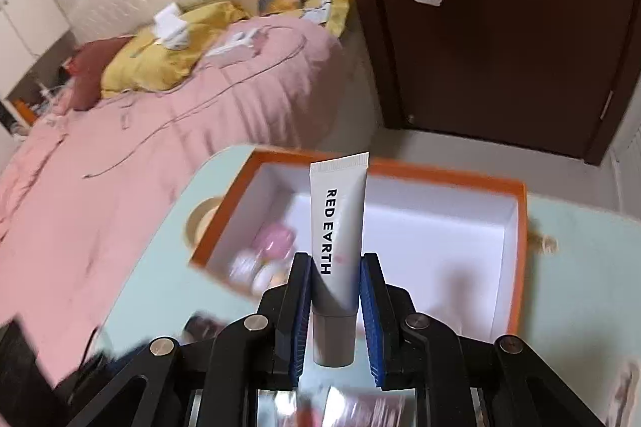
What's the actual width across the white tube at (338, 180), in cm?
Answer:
1.8cm
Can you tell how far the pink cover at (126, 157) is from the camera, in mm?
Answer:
654mm
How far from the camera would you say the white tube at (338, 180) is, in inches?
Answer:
4.9in
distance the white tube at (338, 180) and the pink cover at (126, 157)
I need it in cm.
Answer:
74.7cm
